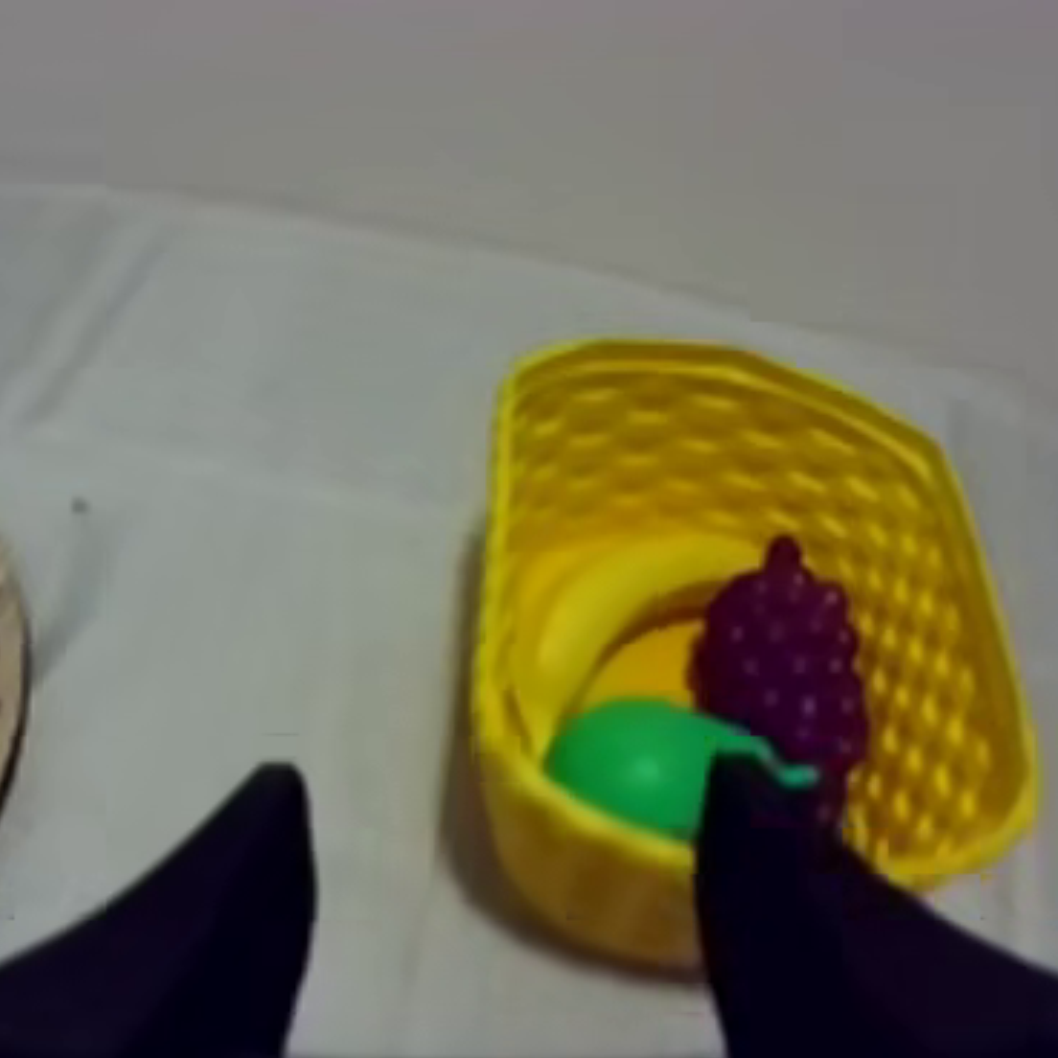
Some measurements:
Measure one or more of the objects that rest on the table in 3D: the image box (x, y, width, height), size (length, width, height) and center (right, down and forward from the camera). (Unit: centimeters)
- yellow plastic basket: [472, 342, 566, 627], [21.3, 17.6, 10.7], [6.6, 4.5, 38.1] cm

